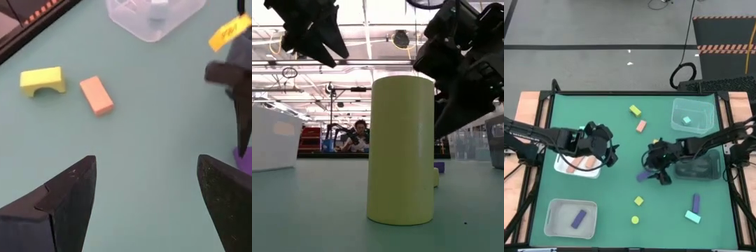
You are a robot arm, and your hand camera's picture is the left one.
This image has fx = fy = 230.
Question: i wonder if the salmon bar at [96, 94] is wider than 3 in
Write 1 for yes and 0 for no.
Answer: 0

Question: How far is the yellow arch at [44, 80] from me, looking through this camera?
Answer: It's roughly 33.3 cm from the lens.

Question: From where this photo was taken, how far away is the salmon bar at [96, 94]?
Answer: Maybe 33.6 cm.

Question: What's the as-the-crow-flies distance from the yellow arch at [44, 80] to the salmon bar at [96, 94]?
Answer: Around 8.0 cm.

